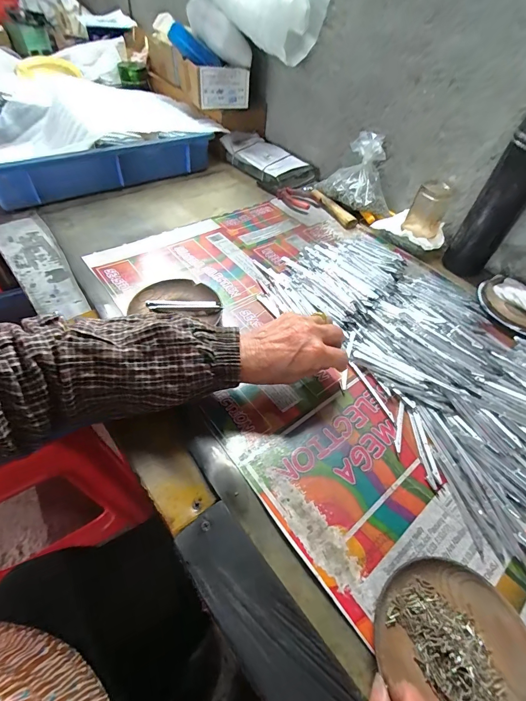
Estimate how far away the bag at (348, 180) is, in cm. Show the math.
Edges: (360, 132), (360, 213)
Physical size: about 15.4 cm
Apparent size = 213 - 132 = 81 px
Focal length: about 320 px
Distance from the camera = focal length * physical size / apparent size = 320 * 15.4 / 81 = 60.8 cm
